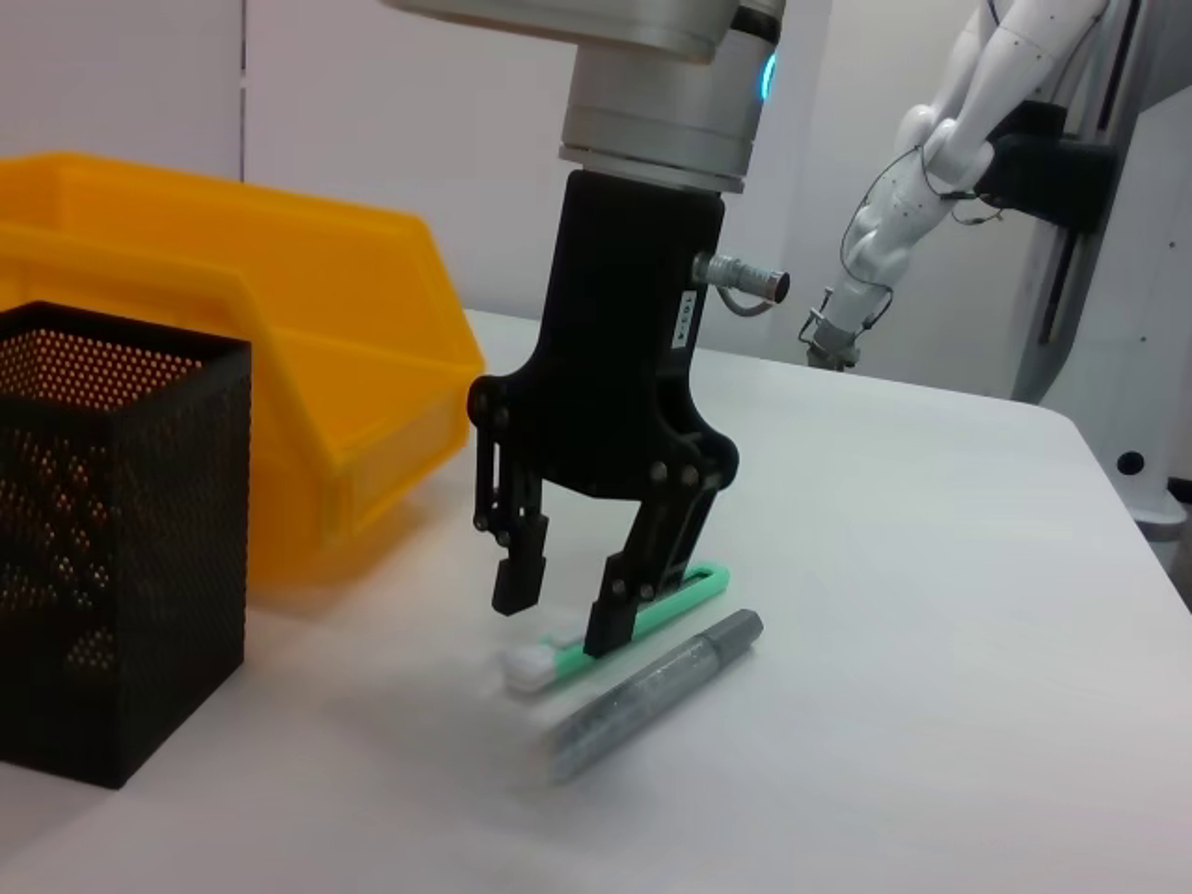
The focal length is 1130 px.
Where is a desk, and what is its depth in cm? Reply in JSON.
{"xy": [932, 561], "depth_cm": 50.7}
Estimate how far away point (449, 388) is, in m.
0.469
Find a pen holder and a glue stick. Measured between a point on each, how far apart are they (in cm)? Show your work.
Pen holder: at (112, 541), depth ≈ 28.2 cm
Glue stick: at (656, 695), depth ≈ 36.3 cm
Gap in the image plane ≈ 15.0 cm
Depth gap = 36.3 − 28.2 = 8.1 cm
Distance = √(gap in the image plane² + depth gap²) = √(15.0² + 8.1²) = 17.0 cm
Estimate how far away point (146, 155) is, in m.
0.828
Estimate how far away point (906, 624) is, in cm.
45.0
